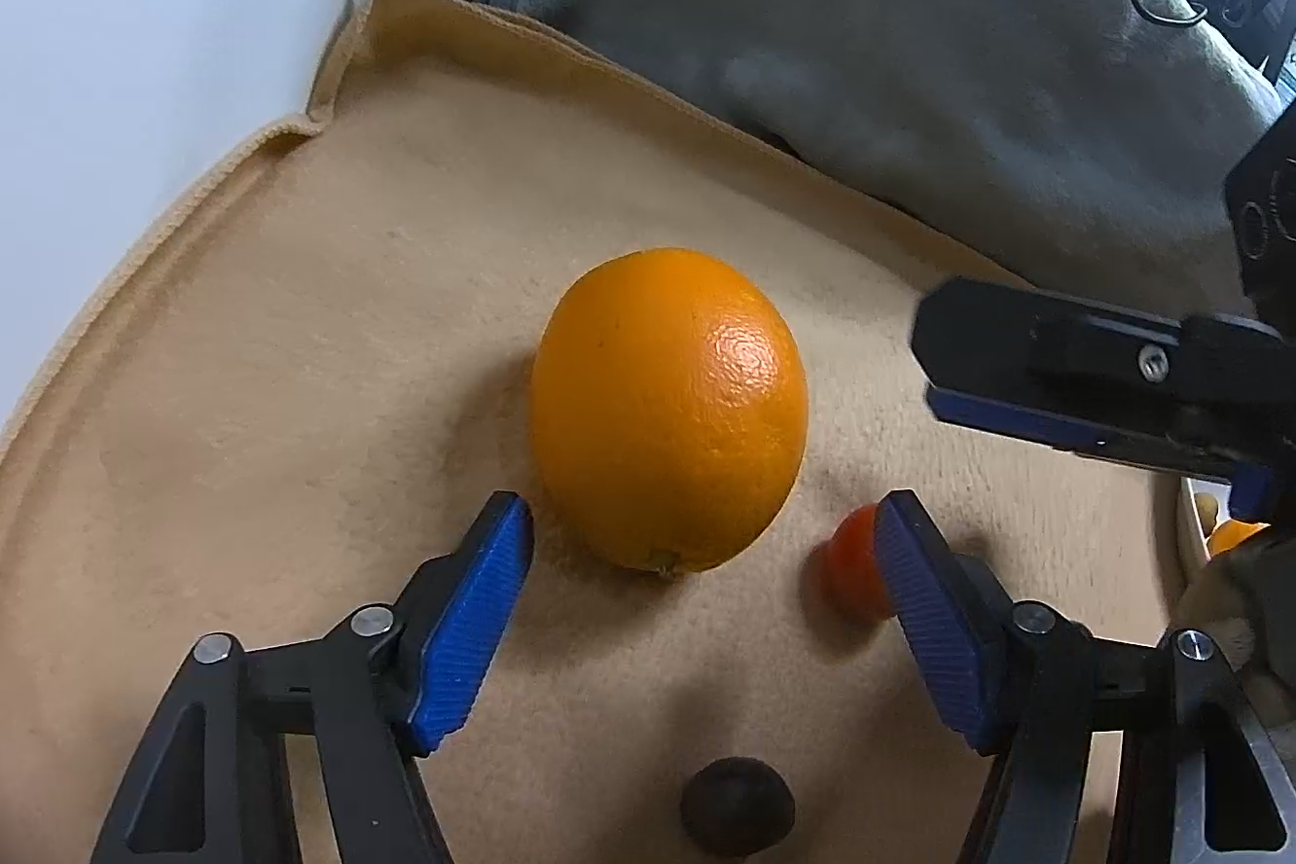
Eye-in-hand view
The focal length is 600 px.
The tan cloth located at (232, 378) to the big orange located at (669, 408), how far? Use a full sentence.
The actual distance between the tan cloth and the big orange is close to 11.1 centimetres.
I need the width of the big orange. Tell me briefly.
Width-wise, the big orange comes in at 5.9 centimetres.
